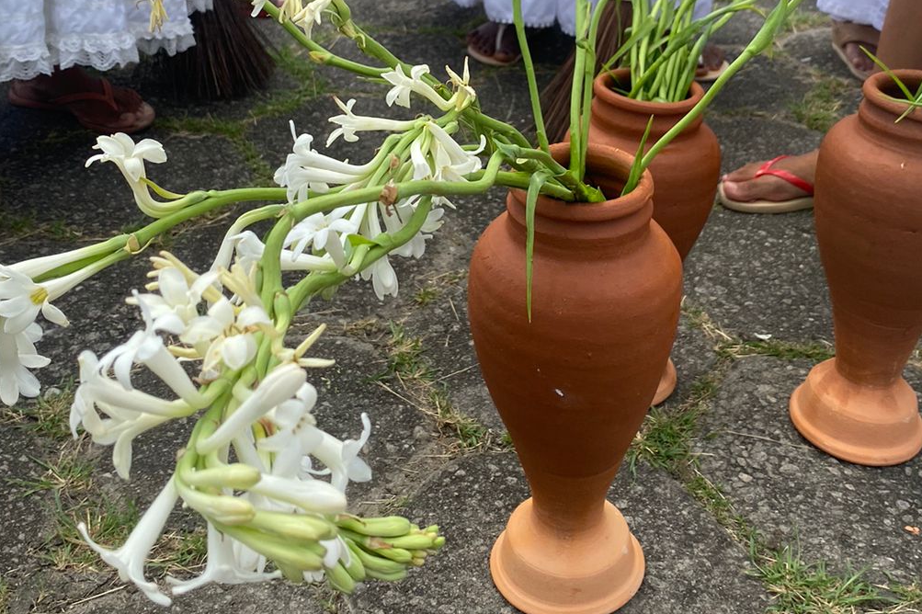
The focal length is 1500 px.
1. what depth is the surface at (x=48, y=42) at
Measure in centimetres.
162.4 centimetres
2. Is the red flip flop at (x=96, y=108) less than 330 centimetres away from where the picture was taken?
yes
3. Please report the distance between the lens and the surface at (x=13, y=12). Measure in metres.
1.566 metres
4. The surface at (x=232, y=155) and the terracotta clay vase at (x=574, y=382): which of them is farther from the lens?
the surface at (x=232, y=155)
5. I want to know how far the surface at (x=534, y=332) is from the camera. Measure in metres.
1.070 metres
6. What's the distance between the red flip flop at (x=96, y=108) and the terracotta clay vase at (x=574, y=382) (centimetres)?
94.2 centimetres
